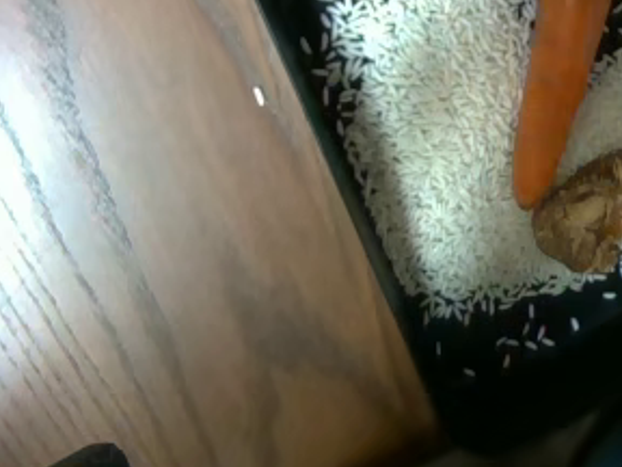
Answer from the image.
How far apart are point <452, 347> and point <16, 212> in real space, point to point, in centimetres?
Approximately 16.8cm.
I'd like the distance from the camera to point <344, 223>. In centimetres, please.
Roughly 27.6cm from the viewpoint.
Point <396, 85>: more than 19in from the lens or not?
No.
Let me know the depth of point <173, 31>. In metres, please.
Maybe 0.249m.
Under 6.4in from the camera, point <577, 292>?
No.
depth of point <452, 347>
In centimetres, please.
29.2cm from the camera.
